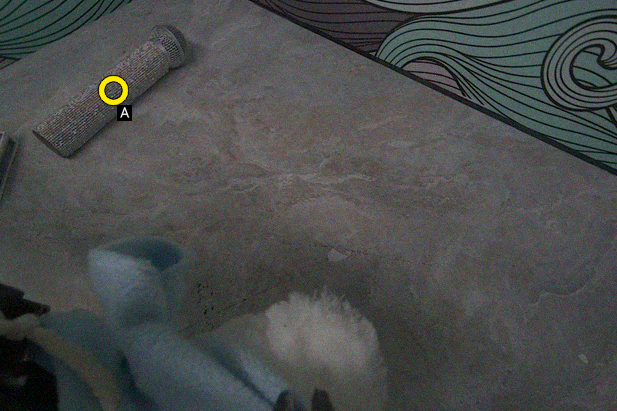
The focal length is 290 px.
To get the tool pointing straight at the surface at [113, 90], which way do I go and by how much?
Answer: left by 23.5 centimeters, up by 8.0 centimeters
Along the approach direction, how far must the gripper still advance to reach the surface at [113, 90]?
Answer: 35.0 centimeters
